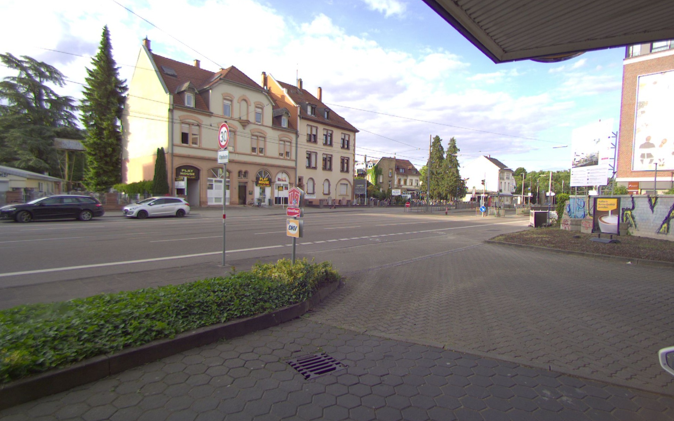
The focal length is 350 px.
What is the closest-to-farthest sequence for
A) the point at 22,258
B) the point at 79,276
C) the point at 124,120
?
the point at 79,276, the point at 22,258, the point at 124,120

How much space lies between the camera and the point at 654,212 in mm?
14581

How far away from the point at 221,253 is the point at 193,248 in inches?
52.9

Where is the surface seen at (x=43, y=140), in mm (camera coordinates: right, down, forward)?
(-50437, -11523, 60222)

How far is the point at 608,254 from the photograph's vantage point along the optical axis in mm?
9178

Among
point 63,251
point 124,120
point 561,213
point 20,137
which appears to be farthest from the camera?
point 20,137

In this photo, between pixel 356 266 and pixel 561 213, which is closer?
pixel 356 266

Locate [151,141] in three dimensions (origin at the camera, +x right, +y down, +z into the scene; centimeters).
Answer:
(-1845, -660, 3470)

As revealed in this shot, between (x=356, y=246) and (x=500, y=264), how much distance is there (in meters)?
4.99

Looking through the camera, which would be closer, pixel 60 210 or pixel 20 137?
pixel 60 210

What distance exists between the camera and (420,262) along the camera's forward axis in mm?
9243

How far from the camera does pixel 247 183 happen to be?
130ft

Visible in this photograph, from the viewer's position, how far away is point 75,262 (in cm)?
851

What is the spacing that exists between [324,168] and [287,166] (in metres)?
6.72

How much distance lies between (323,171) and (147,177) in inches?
883

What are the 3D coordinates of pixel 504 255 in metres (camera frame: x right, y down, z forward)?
(4.86, 1.27, 10.02)

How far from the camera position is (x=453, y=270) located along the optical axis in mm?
8145

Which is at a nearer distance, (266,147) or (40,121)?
(266,147)

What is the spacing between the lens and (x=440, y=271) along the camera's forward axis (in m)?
8.02

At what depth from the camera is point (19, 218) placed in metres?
19.0

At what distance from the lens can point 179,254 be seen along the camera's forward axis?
10043 millimetres

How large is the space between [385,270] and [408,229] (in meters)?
11.0

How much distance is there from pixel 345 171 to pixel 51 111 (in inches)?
2225
